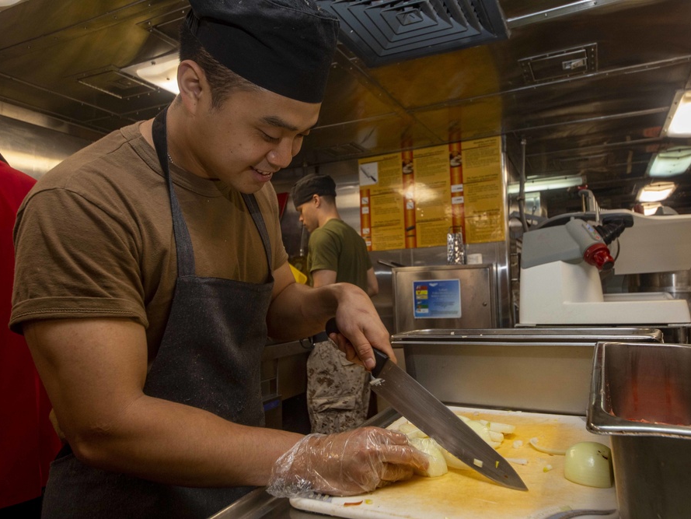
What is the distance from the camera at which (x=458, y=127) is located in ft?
13.0

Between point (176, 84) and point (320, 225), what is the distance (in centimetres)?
131

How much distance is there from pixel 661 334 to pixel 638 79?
2.48 meters

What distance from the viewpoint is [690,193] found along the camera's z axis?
6.23 metres

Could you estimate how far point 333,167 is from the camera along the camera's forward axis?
16.2 feet

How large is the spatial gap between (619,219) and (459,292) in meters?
1.67

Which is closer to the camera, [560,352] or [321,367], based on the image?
[560,352]

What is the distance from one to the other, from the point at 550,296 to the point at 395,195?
2734 mm

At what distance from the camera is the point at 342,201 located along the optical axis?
15.9 ft

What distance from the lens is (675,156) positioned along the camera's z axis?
4.69m

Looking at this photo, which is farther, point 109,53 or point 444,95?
point 444,95

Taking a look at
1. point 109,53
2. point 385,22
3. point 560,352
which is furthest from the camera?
point 109,53

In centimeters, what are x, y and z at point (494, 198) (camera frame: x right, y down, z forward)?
(127, -51, 413)

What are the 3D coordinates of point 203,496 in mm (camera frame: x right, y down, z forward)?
(-297, 495, 1041)

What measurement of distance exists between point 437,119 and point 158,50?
2.00 m

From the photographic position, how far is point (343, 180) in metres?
4.85

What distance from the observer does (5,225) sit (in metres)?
1.62

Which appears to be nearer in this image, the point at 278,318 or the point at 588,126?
the point at 278,318

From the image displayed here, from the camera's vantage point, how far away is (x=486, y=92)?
3289 mm

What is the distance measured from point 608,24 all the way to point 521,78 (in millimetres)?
649

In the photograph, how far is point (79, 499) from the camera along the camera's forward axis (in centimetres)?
99

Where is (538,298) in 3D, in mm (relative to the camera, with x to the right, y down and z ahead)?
(791, 159, 1993)

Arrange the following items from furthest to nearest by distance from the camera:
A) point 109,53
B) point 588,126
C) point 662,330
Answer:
point 588,126 → point 109,53 → point 662,330
